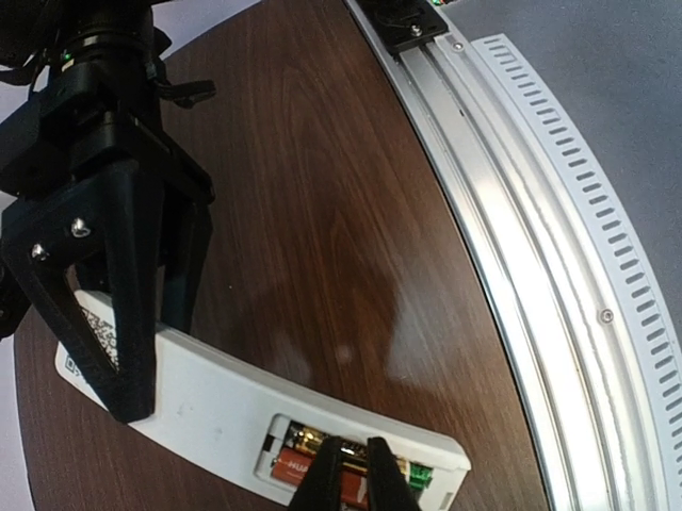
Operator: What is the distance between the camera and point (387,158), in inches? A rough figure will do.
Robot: 11 in
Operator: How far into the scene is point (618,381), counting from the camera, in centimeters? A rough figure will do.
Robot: 19 cm
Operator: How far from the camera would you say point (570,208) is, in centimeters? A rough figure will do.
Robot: 23 cm
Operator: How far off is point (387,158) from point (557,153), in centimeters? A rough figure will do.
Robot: 14 cm
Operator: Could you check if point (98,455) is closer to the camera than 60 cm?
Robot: Yes
